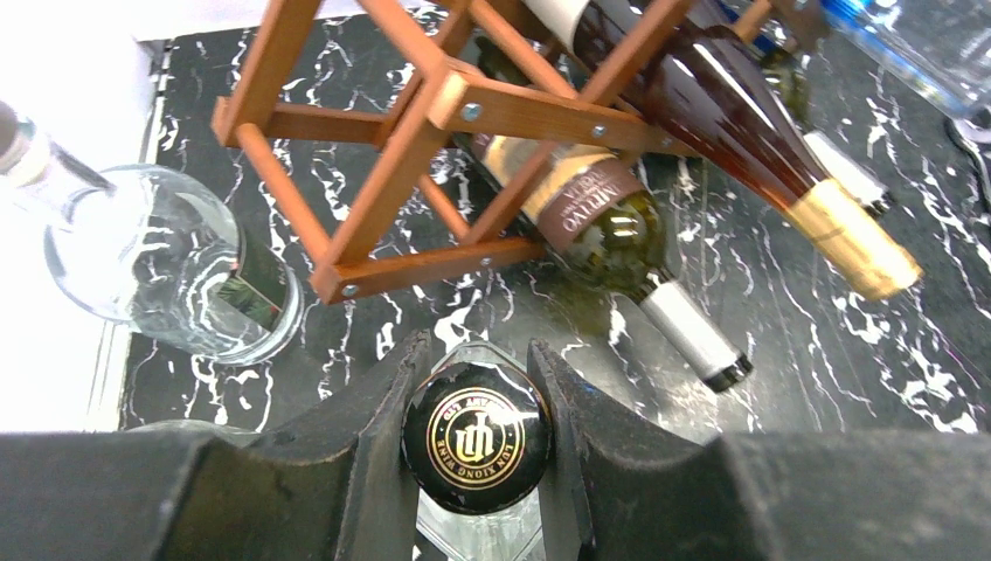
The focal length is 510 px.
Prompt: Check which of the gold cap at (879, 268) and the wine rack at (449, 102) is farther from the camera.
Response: The gold cap

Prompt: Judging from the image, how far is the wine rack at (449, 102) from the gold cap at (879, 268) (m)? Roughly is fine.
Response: ~0.22 metres

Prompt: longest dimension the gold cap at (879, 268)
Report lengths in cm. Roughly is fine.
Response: ~6 centimetres

